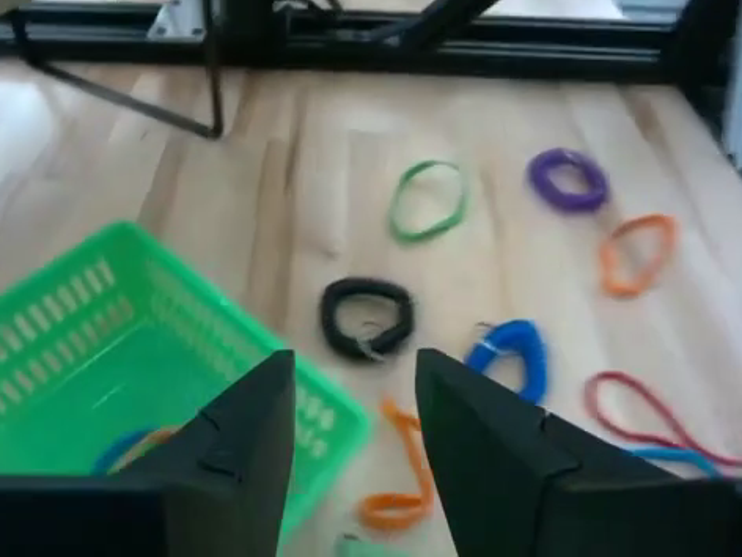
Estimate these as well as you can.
What direction, left or right, puts the gripper in line with the red strip seen at (683, 441)?
Answer: right
What direction, left or right, puts the gripper in line with the green basket seen at (93, 357)?
Answer: left
how far do the fingers have to go forward to get to the red strip seen at (683, 441)
[cm]
Answer: 9.6
find the forward offset of the green basket seen at (93, 357) from the fingertips along the tool axis
[cm]
Answer: 12.6
